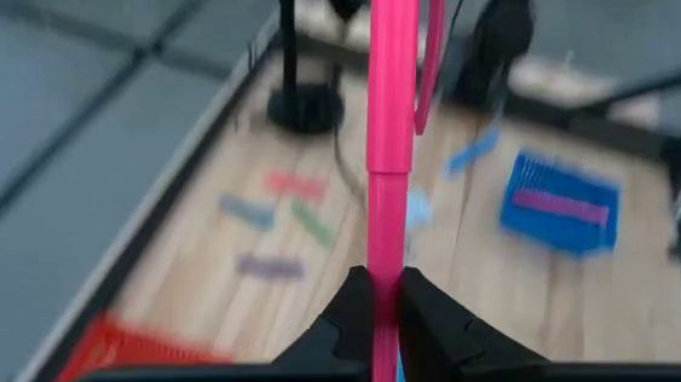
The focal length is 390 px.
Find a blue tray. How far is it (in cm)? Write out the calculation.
Pixel: (575, 236)
Edge pixels: (507, 187), (615, 227)
Size in pixels = √((615 - 507)² + (227 - 187)²) = 115 px
Actual size ≈ 15.4 cm
Depth = focal length × actual size / size in pixels = 390 × 15.4 / 115 = 52.2 cm
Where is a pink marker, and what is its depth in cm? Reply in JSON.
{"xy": [390, 76], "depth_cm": 8.9}
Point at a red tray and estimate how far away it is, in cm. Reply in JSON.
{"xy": [113, 346], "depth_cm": 42.4}
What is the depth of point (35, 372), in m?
0.415
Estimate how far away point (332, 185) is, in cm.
58.7
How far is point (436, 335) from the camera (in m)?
0.069
